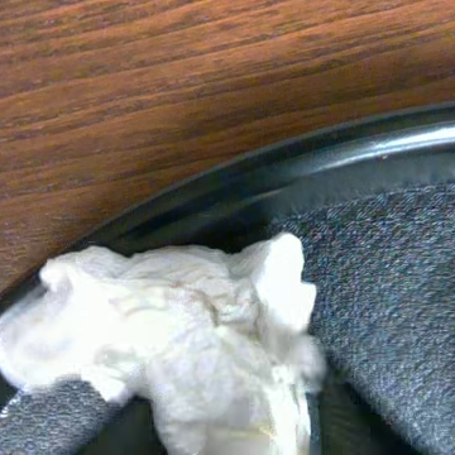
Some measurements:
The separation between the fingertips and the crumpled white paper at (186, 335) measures 0.023 metres.
